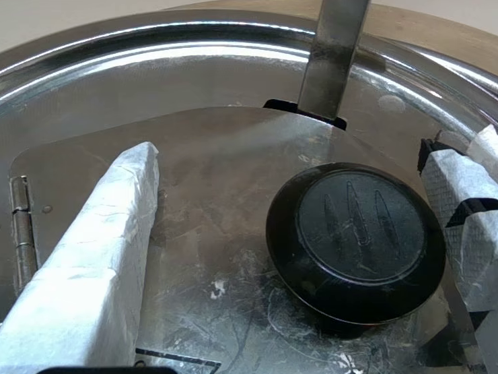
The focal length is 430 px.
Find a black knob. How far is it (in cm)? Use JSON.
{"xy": [356, 244], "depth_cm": 9.7}
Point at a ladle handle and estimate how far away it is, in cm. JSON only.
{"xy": [340, 24], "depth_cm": 13.5}
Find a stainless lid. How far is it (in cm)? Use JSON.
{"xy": [201, 153], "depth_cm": 12.5}
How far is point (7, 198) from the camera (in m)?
0.120
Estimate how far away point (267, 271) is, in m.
0.107
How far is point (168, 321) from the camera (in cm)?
10.1
